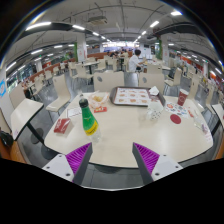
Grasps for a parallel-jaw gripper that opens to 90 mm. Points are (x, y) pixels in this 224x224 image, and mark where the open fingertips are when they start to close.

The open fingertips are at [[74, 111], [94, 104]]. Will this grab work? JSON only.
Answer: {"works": true}

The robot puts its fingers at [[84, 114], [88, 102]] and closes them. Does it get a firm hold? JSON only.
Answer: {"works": true}

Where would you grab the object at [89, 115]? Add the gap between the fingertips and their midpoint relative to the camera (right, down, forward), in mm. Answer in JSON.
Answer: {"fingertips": [[80, 114], [93, 103]], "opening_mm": 65, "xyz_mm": [-81, -8, 275]}

